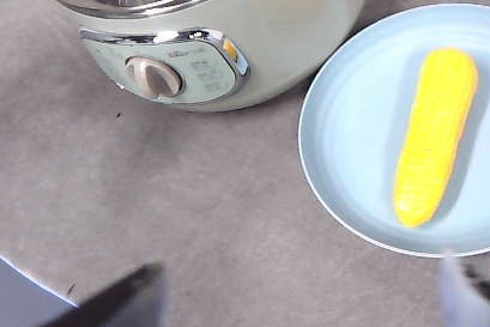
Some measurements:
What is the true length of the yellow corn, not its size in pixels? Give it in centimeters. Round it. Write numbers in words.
Thirteen centimetres.
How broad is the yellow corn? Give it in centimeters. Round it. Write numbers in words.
Three centimetres.
